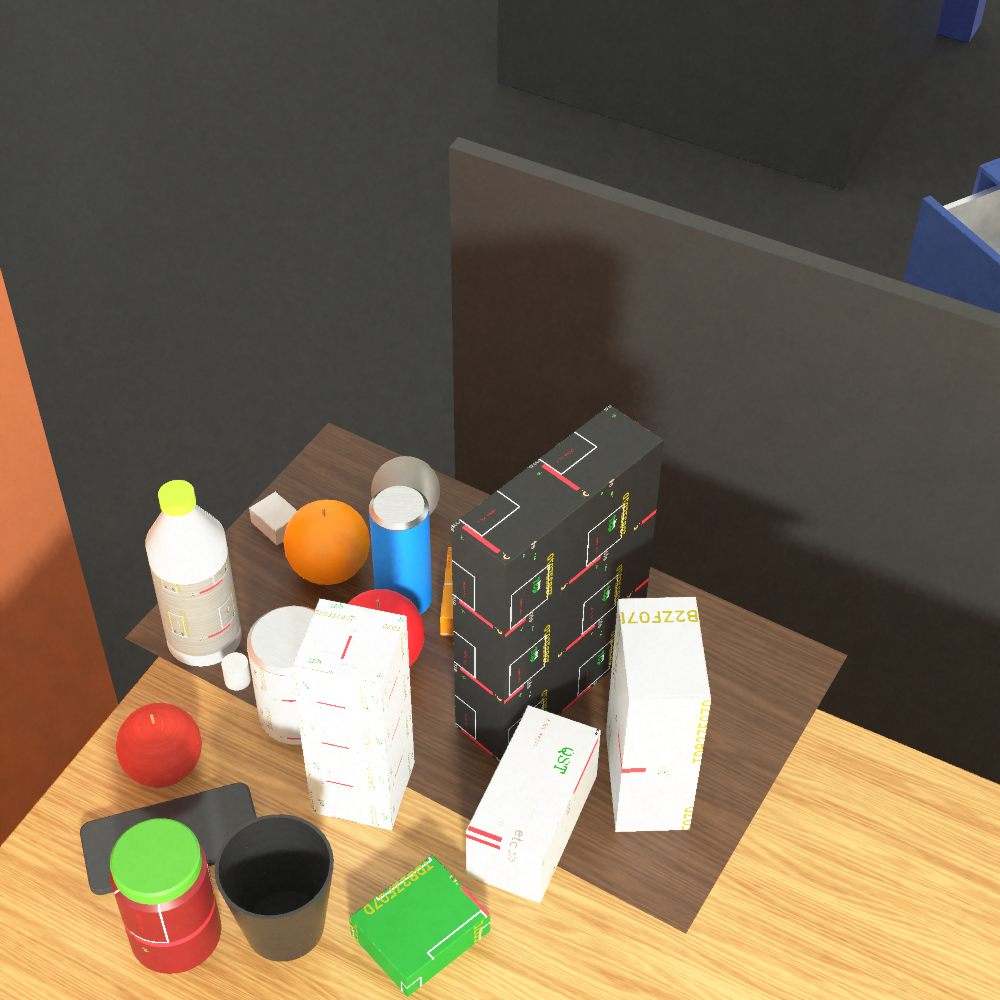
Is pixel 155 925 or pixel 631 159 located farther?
pixel 631 159

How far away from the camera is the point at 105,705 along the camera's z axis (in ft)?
7.315

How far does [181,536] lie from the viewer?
144.6cm

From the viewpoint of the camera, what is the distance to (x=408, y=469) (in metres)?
1.632

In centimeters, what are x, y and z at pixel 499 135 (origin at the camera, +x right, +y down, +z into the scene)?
(-0.1, -71.4, 335.6)

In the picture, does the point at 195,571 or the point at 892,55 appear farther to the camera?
the point at 892,55

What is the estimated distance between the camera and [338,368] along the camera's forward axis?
290.7cm

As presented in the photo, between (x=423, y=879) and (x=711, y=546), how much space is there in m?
0.722

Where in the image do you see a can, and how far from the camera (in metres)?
(402, 544), 1.510 metres

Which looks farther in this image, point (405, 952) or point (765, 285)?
point (765, 285)

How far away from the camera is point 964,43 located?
3583 millimetres

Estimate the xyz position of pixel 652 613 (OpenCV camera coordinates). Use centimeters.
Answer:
(12.1, 9.0, 136.1)

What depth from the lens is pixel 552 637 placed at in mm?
1421

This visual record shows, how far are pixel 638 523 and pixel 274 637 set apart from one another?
32.0 centimetres

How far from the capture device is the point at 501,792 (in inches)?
54.52

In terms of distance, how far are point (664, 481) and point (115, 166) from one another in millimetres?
1736

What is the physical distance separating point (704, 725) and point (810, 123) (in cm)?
208.2

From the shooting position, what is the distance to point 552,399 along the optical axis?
1945 mm

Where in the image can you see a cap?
(236,671)
